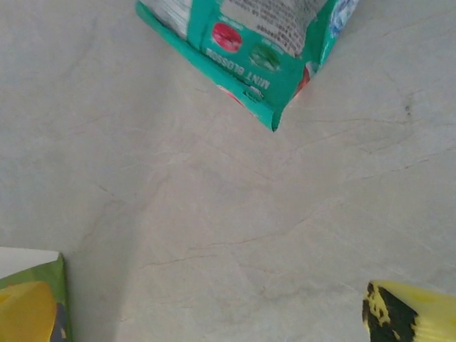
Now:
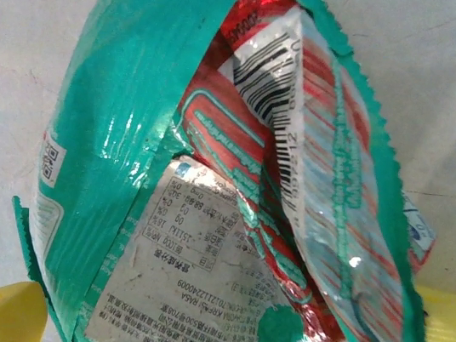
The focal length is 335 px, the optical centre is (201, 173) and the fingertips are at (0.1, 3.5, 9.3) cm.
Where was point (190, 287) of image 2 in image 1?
out of view
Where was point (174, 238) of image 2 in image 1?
out of view
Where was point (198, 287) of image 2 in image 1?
out of view
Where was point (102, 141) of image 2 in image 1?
out of view
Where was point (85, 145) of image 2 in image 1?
out of view
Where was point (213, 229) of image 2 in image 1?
out of view
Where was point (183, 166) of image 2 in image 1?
out of view
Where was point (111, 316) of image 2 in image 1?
[235, 0]
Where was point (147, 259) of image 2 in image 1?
out of view
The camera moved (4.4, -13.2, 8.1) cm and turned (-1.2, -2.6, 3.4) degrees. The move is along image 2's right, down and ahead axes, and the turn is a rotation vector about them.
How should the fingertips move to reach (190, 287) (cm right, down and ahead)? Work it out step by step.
In image 1: out of view, so can't triangulate
Estimated depth ≈ 8.3 cm
Right of the camera = (x - centre x) × depth / focal length = (190 - 201) × 8.3 / 335 = -0.3 cm
Down from the camera = (y - centre y) × depth / focal length = (287 - 173) × 8.3 / 335 = 2.8 cm
Offset = (right, down, depth) - fingertips = (-0.3, 2.8, 8.3) - (0.1, 3.5, 9.3) = (-0.4, -0.7, -1.0) cm
Would closing now pinch that exact spot? maybe
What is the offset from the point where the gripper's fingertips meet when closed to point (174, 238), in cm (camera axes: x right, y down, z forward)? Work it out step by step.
In image 1: out of view, so can't triangulate
Estimated depth ≈ 8.1 cm
Right of the camera = (x - centre x) × depth / focal length = (174 - 201) × 8.1 / 335 = -0.7 cm
Down from the camera = (y - centre y) × depth / focal length = (238 - 173) × 8.1 / 335 = 1.6 cm
Offset = (right, down, depth) - fingertips = (-0.7, 1.6, 8.1) - (0.1, 3.5, 9.3) = (-0.8, -1.9, -1.2) cm
Would closing now pinch that exact spot? no
